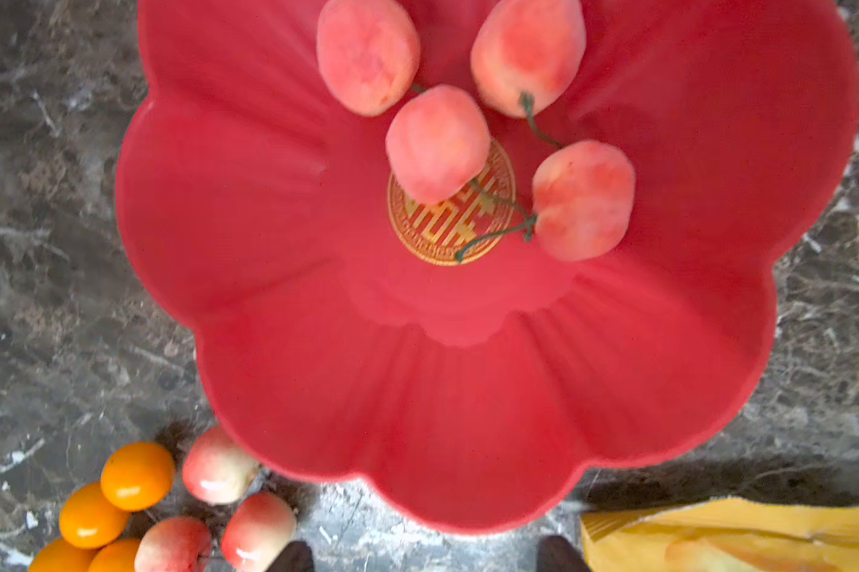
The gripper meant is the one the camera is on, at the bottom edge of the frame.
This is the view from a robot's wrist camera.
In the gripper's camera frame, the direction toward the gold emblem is up.
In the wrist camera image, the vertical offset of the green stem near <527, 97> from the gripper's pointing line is 91 mm up.
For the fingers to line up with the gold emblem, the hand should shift 2 mm right.
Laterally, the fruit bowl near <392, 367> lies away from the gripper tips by 17 mm left.
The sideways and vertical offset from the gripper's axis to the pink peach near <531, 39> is 36 mm right and 108 mm up.
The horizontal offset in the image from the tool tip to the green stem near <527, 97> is 37 mm right.
